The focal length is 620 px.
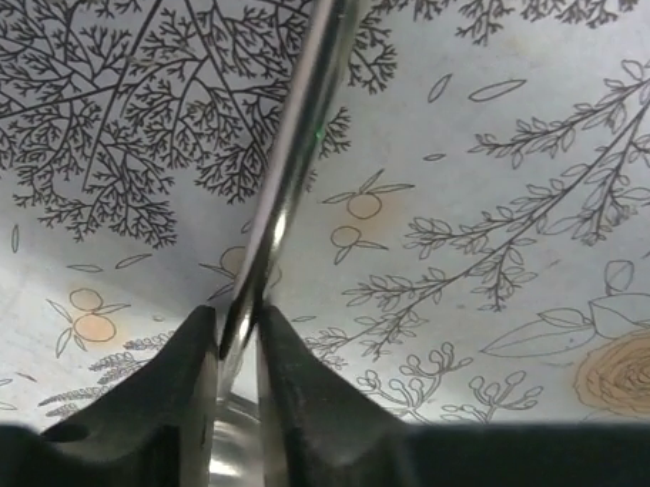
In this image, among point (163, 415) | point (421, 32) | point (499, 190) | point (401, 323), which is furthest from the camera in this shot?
point (401, 323)

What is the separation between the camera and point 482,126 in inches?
4.53

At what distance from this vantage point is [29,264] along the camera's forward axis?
13.6cm

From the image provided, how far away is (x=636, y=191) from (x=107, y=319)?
11.9cm

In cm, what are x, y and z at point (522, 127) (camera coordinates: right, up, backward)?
(3.5, 2.1, -11.6)

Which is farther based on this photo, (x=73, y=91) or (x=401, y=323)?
(x=401, y=323)

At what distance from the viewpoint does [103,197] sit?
124 mm

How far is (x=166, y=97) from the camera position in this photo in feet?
0.357

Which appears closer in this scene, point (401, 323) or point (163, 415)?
point (163, 415)

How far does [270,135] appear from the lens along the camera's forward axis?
11.5 cm

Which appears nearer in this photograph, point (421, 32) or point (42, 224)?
point (421, 32)

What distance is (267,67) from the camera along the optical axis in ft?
0.347

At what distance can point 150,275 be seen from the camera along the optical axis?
13.9 centimetres

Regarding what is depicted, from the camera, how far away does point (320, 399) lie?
89mm

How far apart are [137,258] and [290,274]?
1.37 inches

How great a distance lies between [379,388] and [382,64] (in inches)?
3.72

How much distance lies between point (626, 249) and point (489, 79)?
0.174 feet

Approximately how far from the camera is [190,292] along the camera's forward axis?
14.4 cm

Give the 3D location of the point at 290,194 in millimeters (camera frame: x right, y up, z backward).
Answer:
(-7, 10, -125)

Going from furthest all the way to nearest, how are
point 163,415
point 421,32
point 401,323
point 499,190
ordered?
point 401,323
point 499,190
point 421,32
point 163,415

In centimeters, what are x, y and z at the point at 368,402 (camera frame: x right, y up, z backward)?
(0.6, -2.3, -9.2)

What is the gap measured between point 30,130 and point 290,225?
0.055 m

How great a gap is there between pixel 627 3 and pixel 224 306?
99 mm
